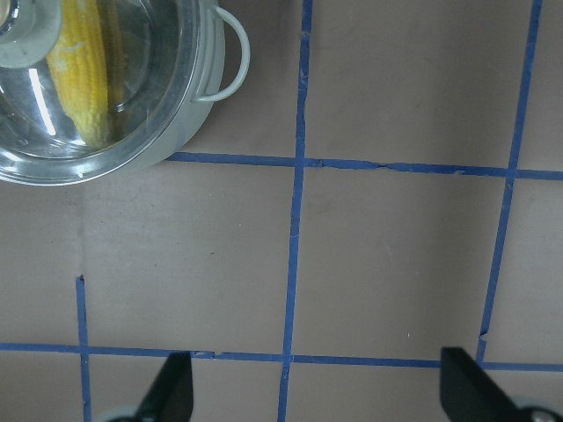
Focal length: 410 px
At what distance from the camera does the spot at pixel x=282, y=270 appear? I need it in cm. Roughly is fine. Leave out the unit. 48
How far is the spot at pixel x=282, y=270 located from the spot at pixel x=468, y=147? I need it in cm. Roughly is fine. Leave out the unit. 25
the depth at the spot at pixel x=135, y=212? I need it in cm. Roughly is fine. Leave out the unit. 46
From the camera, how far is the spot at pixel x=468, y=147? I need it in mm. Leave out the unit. 450
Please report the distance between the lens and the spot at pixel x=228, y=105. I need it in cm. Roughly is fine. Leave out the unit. 44
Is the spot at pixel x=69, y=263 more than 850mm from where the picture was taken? no
